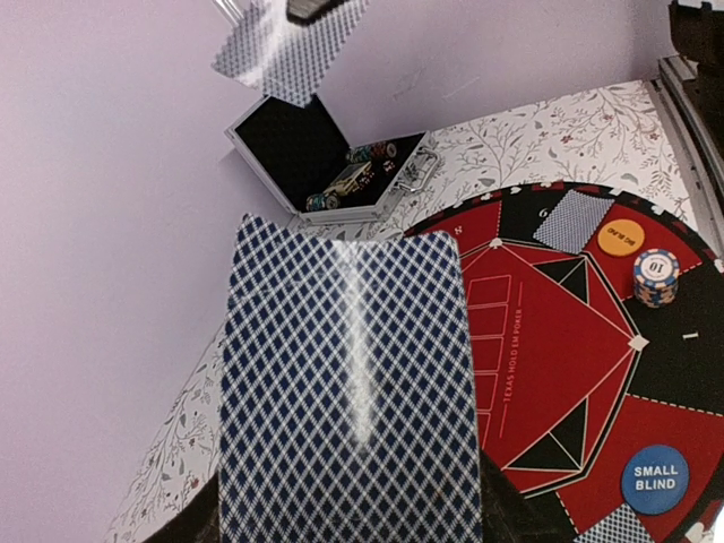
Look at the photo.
which one is more distant point (441, 395) or point (83, 247)
(A) point (83, 247) (B) point (441, 395)
A
Guess how far point (125, 181) is from the lens.
(A) 118.1 cm (B) 255.6 cm (C) 553.0 cm (D) 54.6 cm
D
Of point (388, 502) and point (127, 372), is the latter farther from the camera?
(A) Yes (B) No
A
depth of point (183, 363)
(A) 38.8 cm (B) 60.1 cm
B
